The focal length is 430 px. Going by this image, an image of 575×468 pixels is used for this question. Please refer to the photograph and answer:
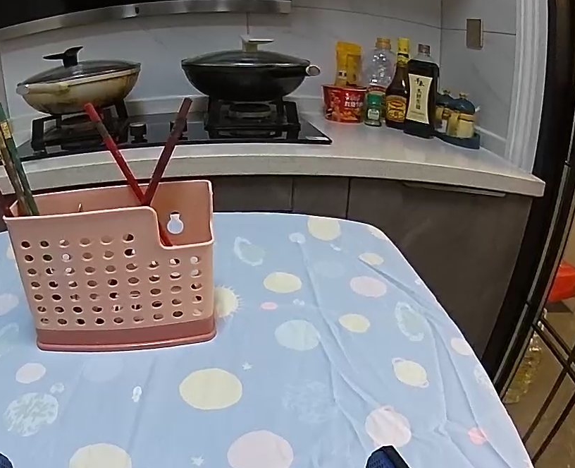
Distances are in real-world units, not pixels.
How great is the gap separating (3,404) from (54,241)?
15.4 cm

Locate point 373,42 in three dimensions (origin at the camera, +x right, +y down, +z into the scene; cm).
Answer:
(31.1, -64.6, 135.0)

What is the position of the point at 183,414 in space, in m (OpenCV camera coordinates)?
(-0.082, 0.144, 0.323)

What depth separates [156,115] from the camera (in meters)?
1.242

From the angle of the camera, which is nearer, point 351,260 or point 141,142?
point 351,260

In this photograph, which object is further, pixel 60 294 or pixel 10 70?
pixel 10 70

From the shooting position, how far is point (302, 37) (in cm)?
131.0

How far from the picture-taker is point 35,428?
11.18 inches

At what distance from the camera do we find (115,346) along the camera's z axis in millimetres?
386

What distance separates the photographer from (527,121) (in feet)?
3.248

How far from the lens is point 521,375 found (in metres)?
1.198

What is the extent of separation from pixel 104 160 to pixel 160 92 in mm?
585

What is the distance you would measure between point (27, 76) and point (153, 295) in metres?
1.212

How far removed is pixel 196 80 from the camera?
3.411ft

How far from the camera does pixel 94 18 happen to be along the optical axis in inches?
43.70

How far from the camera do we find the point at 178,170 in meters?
0.821

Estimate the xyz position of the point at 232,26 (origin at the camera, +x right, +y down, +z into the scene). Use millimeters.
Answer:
(-136, -656, 1258)

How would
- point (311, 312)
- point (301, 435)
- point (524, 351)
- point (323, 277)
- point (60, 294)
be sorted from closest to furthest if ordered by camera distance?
point (301, 435)
point (60, 294)
point (311, 312)
point (323, 277)
point (524, 351)

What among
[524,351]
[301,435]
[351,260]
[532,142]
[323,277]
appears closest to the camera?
[301,435]

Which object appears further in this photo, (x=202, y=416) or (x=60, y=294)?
(x=60, y=294)

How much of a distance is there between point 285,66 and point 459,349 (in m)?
0.723

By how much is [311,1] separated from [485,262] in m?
0.918

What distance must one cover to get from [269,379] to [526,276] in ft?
3.277
